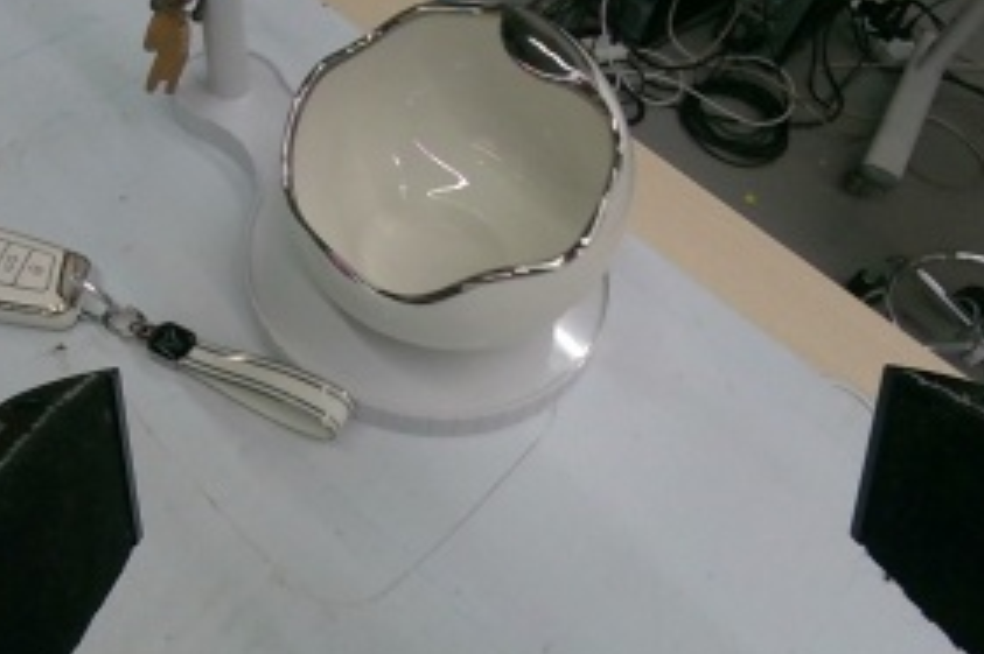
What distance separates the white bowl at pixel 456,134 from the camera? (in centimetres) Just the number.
32.6
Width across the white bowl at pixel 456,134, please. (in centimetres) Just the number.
12.7
